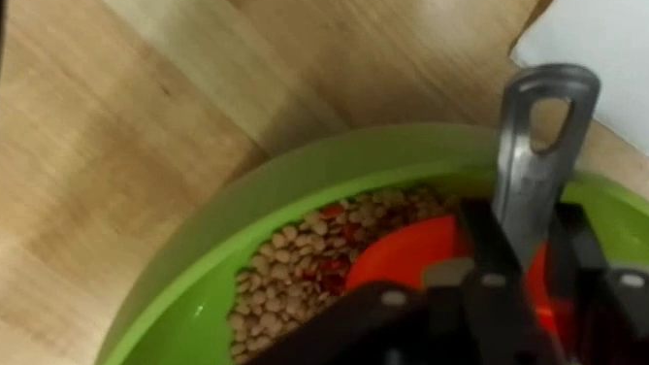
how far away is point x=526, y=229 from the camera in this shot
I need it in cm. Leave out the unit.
15.8
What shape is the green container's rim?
The green container's rim is rounded.
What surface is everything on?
The things are on a light wooden surface.
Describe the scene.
A green bowl on a light wooden surface holds many small, tan, lentil-like pieces with a few red bits. Inside it is an orange-red object, and a grey handle with a hole in its end sticks out over the rim. Dark gripper parts cover the bottom of the view, and something white lies at the upper right.
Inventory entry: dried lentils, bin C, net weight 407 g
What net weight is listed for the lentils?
407 g
